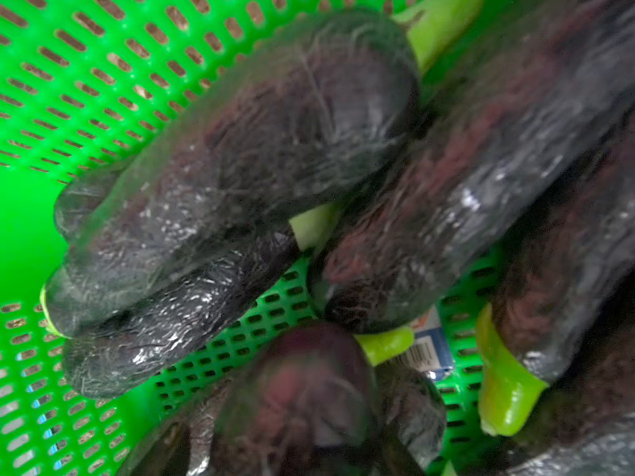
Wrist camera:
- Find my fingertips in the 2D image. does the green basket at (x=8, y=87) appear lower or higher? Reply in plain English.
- The green basket at (x=8, y=87) is higher in the 2D image.
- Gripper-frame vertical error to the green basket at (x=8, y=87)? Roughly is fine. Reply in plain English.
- You'd move 92 mm up.
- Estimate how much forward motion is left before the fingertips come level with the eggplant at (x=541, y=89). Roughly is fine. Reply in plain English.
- 12 mm in the pointing direction.
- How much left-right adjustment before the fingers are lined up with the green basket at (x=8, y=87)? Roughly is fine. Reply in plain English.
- 79 mm left, approximately.
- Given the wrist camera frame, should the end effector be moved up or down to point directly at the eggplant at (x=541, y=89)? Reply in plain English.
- I'd say up.
